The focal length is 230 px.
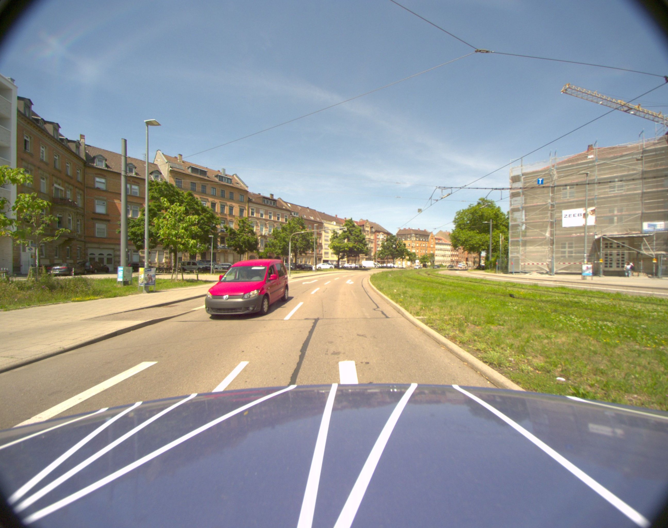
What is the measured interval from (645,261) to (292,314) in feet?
120

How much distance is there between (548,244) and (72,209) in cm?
5915

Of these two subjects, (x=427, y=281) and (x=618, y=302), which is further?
(x=427, y=281)

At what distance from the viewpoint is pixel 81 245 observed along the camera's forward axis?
33.5m

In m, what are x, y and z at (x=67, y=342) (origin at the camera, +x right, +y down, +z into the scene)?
(-5.79, 1.63, 5.06)

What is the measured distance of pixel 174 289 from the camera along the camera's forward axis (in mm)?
14191

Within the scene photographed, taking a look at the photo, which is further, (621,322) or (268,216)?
(268,216)

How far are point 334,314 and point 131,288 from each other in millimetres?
13874

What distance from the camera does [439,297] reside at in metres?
10.4

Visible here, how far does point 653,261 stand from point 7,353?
4255 cm

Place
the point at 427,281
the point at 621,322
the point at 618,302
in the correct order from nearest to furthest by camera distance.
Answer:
1. the point at 621,322
2. the point at 618,302
3. the point at 427,281

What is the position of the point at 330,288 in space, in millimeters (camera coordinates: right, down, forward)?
(-329, 1512, 16087)

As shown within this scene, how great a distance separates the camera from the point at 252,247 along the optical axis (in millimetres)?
37314

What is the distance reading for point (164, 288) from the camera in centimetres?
1457

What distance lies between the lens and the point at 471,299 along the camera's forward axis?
923 cm

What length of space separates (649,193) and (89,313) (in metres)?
43.3

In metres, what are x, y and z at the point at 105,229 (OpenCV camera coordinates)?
(-35.76, -5.75, 36.41)

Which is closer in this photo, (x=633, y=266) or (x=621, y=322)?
(x=621, y=322)

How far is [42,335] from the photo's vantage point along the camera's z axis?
18.0 ft

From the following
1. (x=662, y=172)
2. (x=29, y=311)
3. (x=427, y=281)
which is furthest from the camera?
(x=662, y=172)

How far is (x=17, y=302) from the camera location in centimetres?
799

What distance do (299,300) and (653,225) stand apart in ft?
114

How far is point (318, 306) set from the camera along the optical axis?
9.55m
